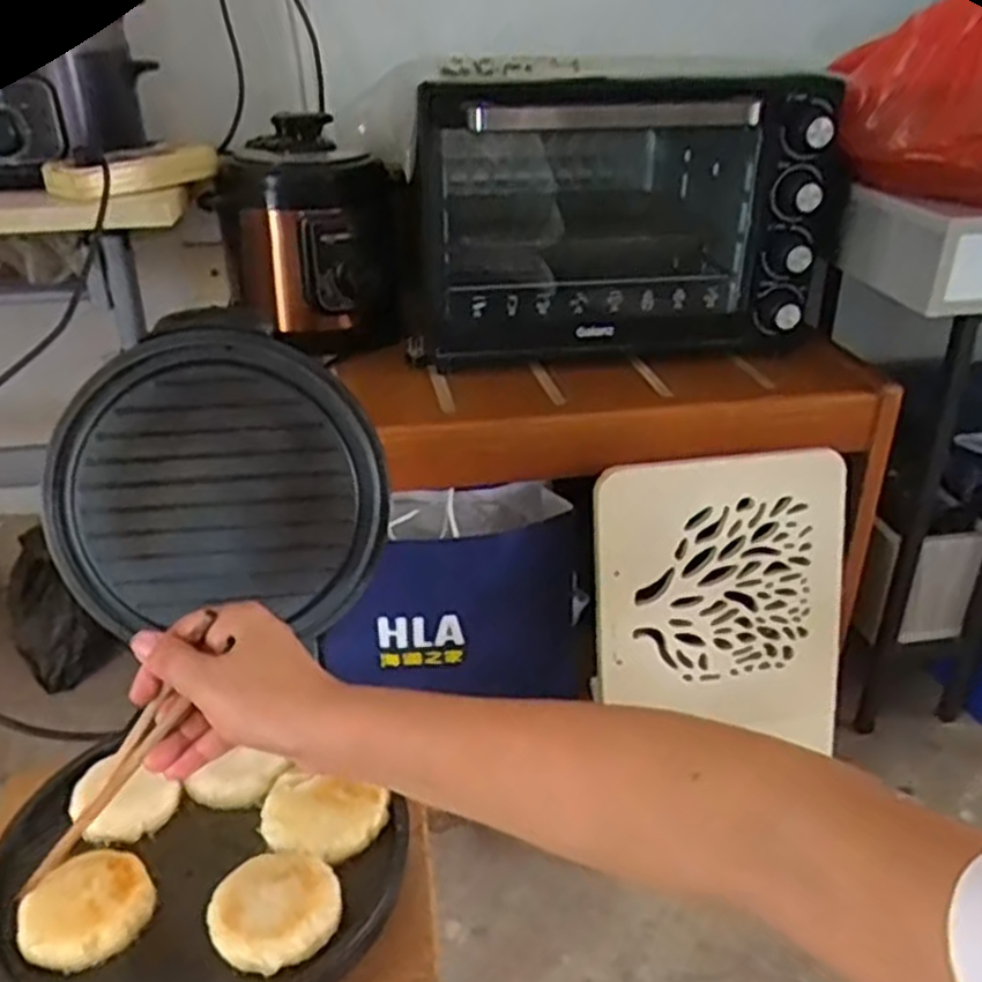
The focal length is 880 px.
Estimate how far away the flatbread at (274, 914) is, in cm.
50.5
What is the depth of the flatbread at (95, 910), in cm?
50.8
